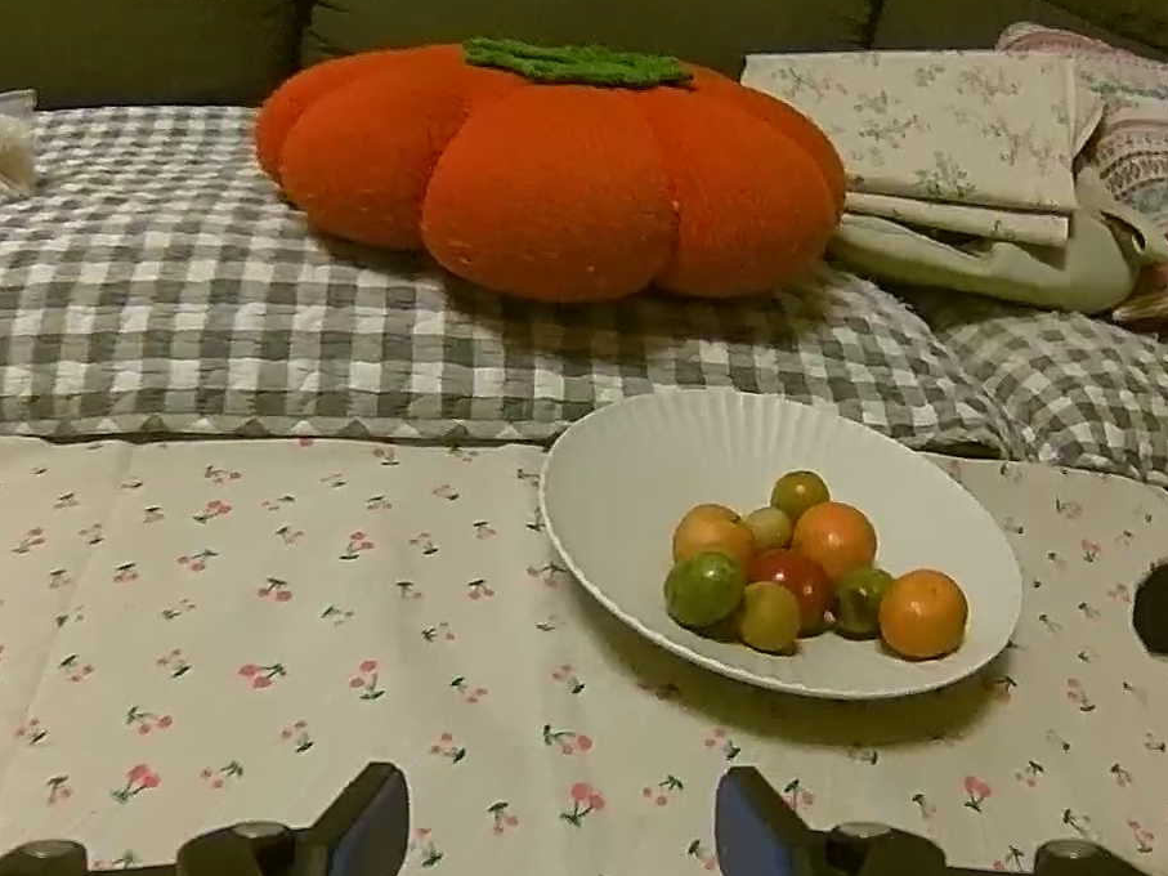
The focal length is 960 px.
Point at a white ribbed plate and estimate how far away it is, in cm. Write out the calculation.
Position in the image: (622, 477)
Edge pixels: (543, 476), (1018, 612)
Span in the image = sqrt((1018 - 543)**2 + (612 - 476)**2) = 494 px
Physical span ~ 20.9 cm
Depth = focal length * physical span / span in the image = 960 * 20.9 / 494 = 40.6 cm
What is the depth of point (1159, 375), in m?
0.593
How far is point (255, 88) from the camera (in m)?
0.846
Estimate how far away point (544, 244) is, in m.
0.449
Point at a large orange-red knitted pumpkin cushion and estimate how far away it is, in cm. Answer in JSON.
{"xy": [550, 174], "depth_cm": 44.2}
